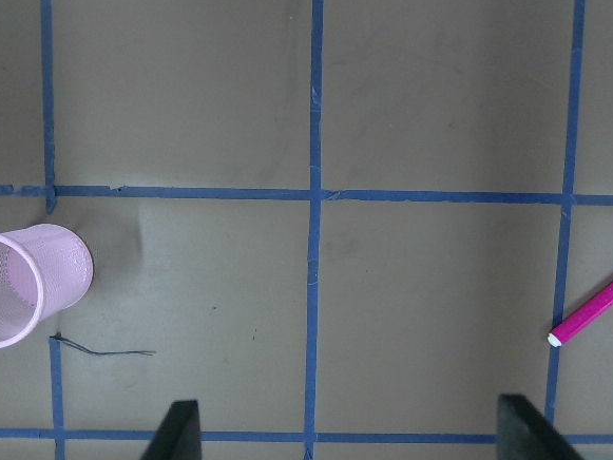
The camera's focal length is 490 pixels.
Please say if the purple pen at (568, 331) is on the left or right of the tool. That's right.
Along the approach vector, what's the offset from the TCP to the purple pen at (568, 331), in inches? 11.8 inches more.
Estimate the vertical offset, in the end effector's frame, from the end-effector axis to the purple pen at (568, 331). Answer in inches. Go 2.8 inches down.
